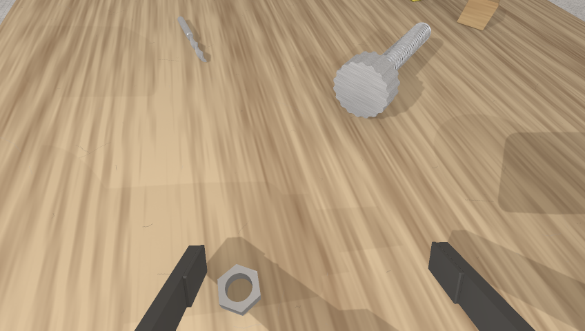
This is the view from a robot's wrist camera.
Input: Should you shift left or right to be lined up with the bolt seen at [376, 74]?
Output: Right.
Input: Is the nut seen at [228, 280] less than 20 mm from where the fingers end? Reply YES or NO.
Output: NO.
Input: How much does the wrist need to advance for the fingertips to be even with the bolt seen at [376, 74]?
Output: 66 mm.
Input: Project the fingertip-to-cube seen at [477, 13] vector onto the approach axis: how long is it?
Output: 199 mm.
